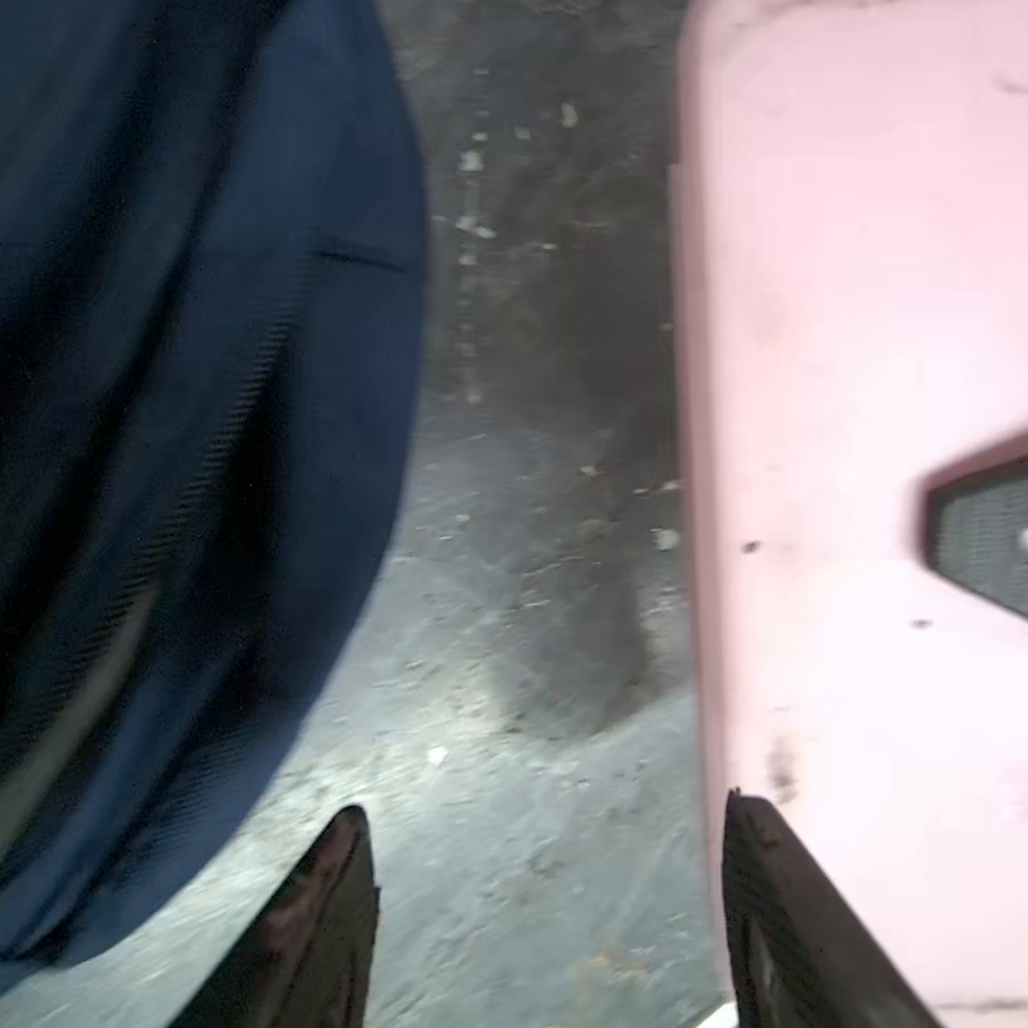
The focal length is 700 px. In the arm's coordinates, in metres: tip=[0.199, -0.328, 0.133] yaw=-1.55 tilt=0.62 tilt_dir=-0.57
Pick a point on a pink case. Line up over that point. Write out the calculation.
Pink case: pixel (950, 166)
Where the gripper would land: (392, 657)
Error right in the image ≈ 0.066 m
Error up in the image ≈ 0.096 m
Image right, in the arm's axes = (cos(yaw), sin(yaw)) = (cos(-1.55), sin(-1.55)) = (0.021, -1.000)
Image up, in the arm's axes = (-sin(yaw), cos(yaw)) = (1.000, 0.021)
Move = error right * image right + error up * image up = 0.066 * (0.021, -1.000) + 0.096 * (1.000, 0.021) = (0.097, -0.064) m
New position = tip + move = (0.199, -0.328) + (0.097, -0.064) = (0.296, -0.392) m
Distance to move = sqrt(0.097^2 + (-0.064)^2) = 0.116 m
Already lined up (within 0.02 m)? 0.116 >= 0.02, so no
